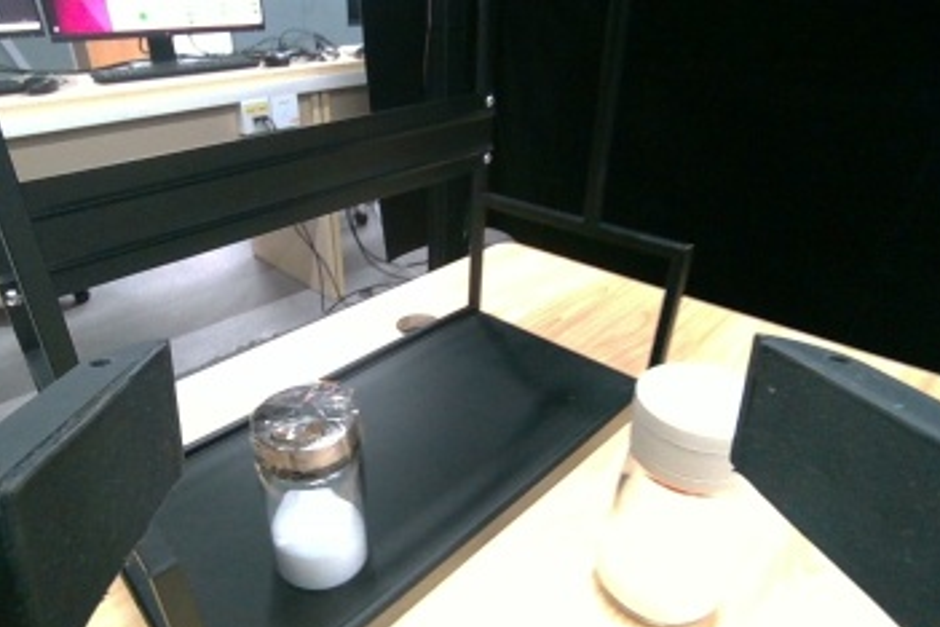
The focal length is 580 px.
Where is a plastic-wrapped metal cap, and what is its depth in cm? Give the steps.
Pixel: (303, 422)
Endpoints: (253, 430), (357, 430)
Apparent size = 357 − 253 = 104 px
Real size ≈ 5.1 cm
Distance from the camera = focal length × real size / apparent size = 580 × 5.1 / 104 = 28.4 cm
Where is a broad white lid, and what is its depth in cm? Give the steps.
Pixel: (686, 395)
Endpoints: (676, 487), (692, 364)
Apparent size = √((692 − 676)² + (487 − 364)²) = 124 px
Real size ≈ 5.7 cm
Distance from the camera = focal length × real size / apparent size = 580 × 5.7 / 124 = 26.7 cm
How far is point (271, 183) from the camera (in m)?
0.401
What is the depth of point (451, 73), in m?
1.220
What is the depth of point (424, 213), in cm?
166.8
